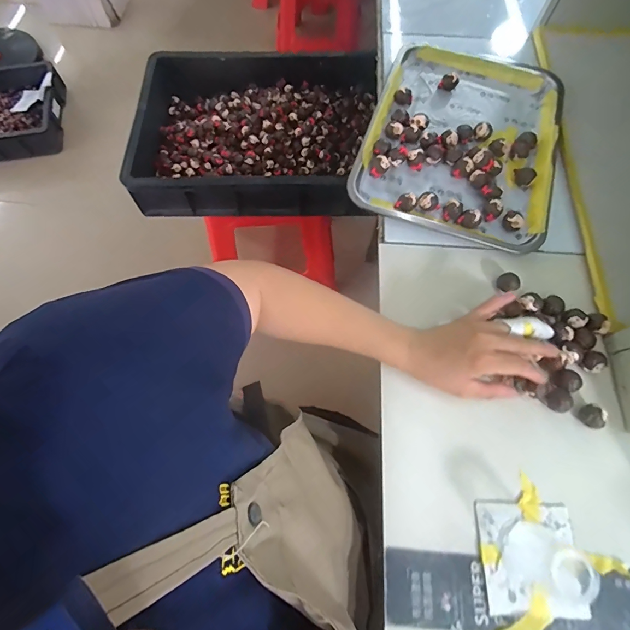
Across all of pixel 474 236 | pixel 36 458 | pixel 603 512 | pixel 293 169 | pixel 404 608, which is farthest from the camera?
pixel 293 169

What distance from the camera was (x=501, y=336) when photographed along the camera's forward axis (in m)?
0.399

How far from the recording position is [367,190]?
0.526 m

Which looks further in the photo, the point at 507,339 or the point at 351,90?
the point at 351,90

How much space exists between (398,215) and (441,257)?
0.268 ft

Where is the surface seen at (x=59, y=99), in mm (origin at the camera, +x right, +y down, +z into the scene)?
(-1058, -898, 1491)

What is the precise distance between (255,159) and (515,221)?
564 mm

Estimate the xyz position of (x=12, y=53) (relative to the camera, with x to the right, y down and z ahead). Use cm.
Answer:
(-133.3, -115.8, 156.8)

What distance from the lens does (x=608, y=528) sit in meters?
0.404

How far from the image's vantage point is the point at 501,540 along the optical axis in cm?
38.7

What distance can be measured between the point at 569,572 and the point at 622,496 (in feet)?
0.434

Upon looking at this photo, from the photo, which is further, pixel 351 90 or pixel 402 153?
pixel 351 90

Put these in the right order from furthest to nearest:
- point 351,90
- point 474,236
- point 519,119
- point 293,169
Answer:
point 351,90 > point 293,169 > point 519,119 > point 474,236

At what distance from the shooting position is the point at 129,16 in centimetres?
183.3

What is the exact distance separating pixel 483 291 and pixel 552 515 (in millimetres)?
244

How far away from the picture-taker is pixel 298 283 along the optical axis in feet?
1.335

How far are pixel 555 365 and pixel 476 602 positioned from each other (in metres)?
0.246

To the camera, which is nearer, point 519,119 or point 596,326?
point 596,326

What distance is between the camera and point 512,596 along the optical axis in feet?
1.226

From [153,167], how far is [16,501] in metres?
0.856

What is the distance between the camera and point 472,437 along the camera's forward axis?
0.430m

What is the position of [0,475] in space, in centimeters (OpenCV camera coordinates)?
(-11.9, 6.0, 14.4)

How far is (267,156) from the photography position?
0.832m
